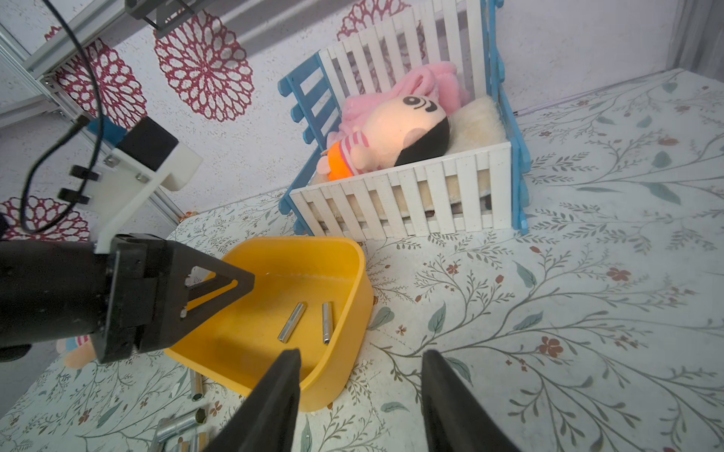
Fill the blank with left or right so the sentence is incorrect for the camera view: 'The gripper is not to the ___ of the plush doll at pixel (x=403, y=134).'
left

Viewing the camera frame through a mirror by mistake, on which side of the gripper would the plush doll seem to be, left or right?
left

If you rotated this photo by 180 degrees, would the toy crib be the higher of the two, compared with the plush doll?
yes

